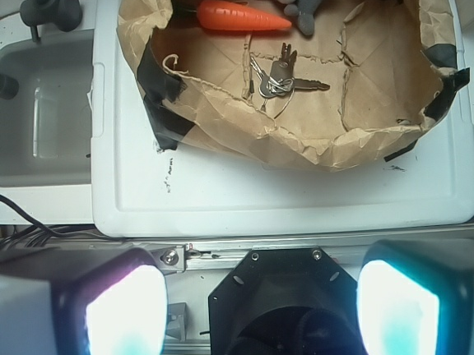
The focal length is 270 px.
Tell me if the carrot would slide into a 0.01 m opening without touching the sides.
A) No B) Yes
Answer: A
Can you estimate how long the carrot is?
A) 0.061 m B) 0.040 m C) 0.094 m D) 0.146 m
Answer: C
